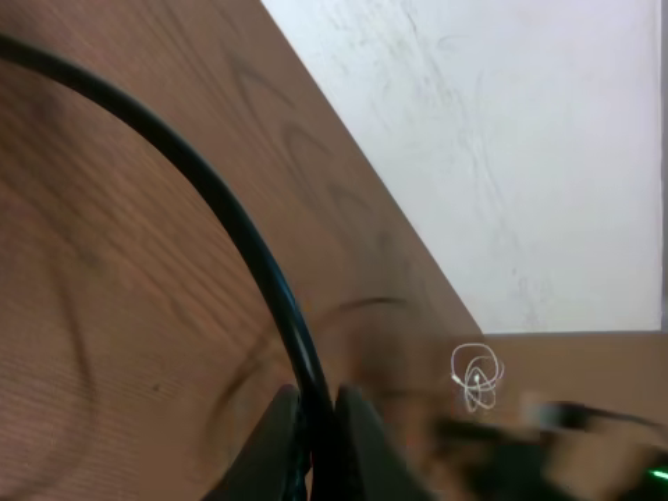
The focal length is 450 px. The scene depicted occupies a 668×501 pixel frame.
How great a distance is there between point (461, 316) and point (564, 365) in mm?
247

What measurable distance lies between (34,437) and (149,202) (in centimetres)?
17.1

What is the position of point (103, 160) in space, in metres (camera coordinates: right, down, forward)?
(-0.161, -0.063, 0.309)

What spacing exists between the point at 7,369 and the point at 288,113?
36.9 centimetres

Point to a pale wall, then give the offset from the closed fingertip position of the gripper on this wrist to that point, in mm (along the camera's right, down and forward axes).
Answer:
[498,139], offset (220, -179, 504)

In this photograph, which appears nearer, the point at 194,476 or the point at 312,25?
the point at 194,476

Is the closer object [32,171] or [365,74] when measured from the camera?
[32,171]

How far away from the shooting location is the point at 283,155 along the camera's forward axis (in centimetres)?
49.0

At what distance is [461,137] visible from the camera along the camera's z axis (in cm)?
60.5

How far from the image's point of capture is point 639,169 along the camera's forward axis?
60.5cm

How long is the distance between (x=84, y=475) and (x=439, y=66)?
51.2 cm

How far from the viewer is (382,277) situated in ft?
2.18

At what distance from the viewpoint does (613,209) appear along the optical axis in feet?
2.21

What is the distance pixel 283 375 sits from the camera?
45.0 cm

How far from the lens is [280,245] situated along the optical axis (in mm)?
470

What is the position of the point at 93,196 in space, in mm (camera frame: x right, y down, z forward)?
(-163, -36, 301)

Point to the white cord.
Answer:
[475, 377]

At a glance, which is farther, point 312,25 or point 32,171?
point 312,25

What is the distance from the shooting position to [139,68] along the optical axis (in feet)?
1.13
